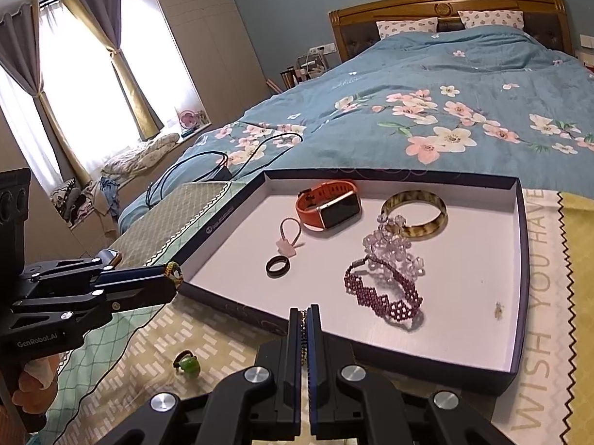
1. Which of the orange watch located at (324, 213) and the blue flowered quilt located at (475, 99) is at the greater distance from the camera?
The blue flowered quilt.
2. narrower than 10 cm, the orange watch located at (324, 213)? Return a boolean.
True
